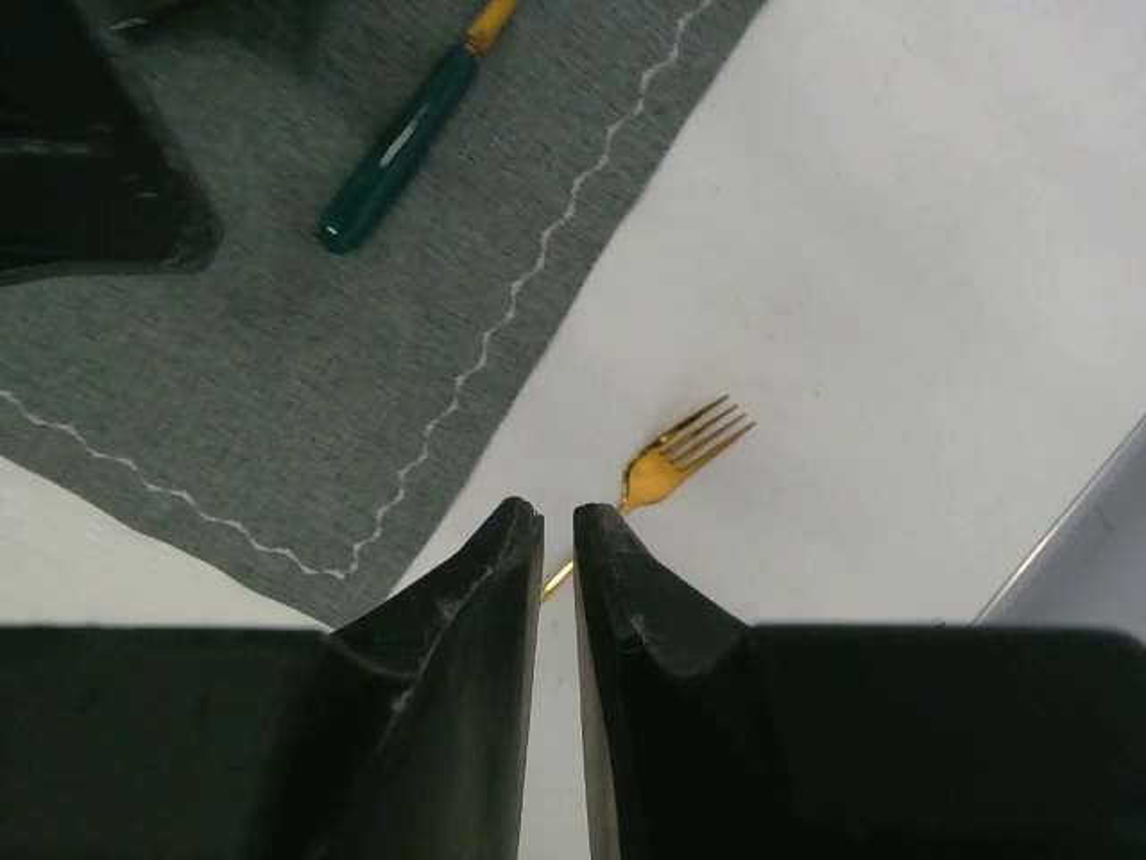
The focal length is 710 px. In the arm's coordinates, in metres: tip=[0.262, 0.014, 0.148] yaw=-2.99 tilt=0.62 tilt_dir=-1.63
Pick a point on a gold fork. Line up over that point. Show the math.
Gold fork: at (681, 457)
Going straight down, the gripper lands at: (510, 383)
Error right in the picture ≈ 0.072 m
Error up in the picture ≈ -0.033 m
Picture right, in the arm's axes = (cos(yaw), sin(yaw)) = (cos(-2.99), sin(-2.99)) = (-0.989, -0.151)
Picture up, in the arm's axes = (-sin(yaw), cos(yaw)) = (0.151, -0.989)
Move = error right * picture right + error up * picture up = 0.072 * (-0.989, -0.151) + (-0.033) * (0.151, -0.989) = (-0.076, 0.022) m
New position = tip + move = (0.262, 0.014) + (-0.076, 0.022) = (0.186, 0.036) m
Length of the move = sqrt((-0.076)^2 + 0.022^2) = 0.079 m
Lined up already (within 0.02 m)? 0.079 >= 0.02, so no
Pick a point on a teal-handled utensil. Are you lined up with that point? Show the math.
Teal-handled utensil: at (398, 153)
Going straight down, the gripper lands at: (510, 383)
Error right in the picture ≈ -0.040 m
Error up in the picture ≈ 0.085 m
Picture right, in the arm's axes = (cos(yaw), sin(yaw)) = (cos(-2.99), sin(-2.99)) = (-0.989, -0.151)
Picture up, in the arm's axes = (-sin(yaw), cos(yaw)) = (0.151, -0.989)
Move = error right * picture right + error up * picture up = -0.040 * (-0.989, -0.151) + 0.085 * (0.151, -0.989) = (0.052, -0.078) m
New position = tip + move = (0.262, 0.014) + (0.052, -0.078) = (0.314, -0.064) m
Length of the move = sqrt(0.052^2 + (-0.078)^2) = 0.094 m
Lined up (within 0.02 m)? 0.094 >= 0.02, so no
